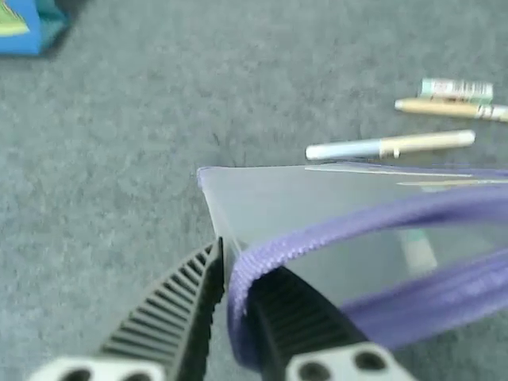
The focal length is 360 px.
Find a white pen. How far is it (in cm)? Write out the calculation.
Position in the image: (394, 146)
Opposite edges: (306, 156), (474, 139)
Apparent size = √((474 − 306)² + (156 − 139)²) = 169 px
Physical size ≈ 14.3 cm
Depth = focal length × physical size / apparent size = 360 × 14.3 / 169 = 30.5 cm
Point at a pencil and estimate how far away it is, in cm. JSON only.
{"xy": [411, 105], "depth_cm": 32.9}
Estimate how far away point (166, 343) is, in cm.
8.1
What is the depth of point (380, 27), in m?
0.38
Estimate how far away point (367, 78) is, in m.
0.35
